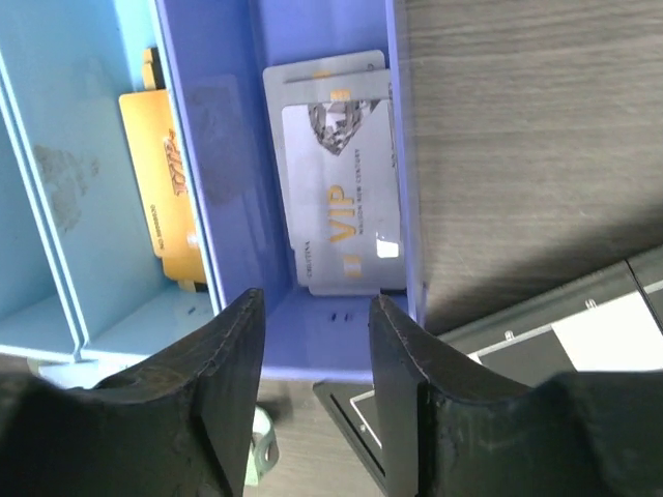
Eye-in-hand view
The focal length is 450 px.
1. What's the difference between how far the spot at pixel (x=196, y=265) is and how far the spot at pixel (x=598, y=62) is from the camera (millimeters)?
64 millimetres
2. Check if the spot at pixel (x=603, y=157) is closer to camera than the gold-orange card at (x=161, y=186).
yes
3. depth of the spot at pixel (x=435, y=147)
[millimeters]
200 millimetres
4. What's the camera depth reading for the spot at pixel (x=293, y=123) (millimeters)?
198 millimetres
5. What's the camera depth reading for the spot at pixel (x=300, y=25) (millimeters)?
194 millimetres
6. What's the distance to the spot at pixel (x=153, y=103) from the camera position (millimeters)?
213 millimetres
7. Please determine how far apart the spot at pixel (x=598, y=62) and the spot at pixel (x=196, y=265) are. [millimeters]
204 millimetres
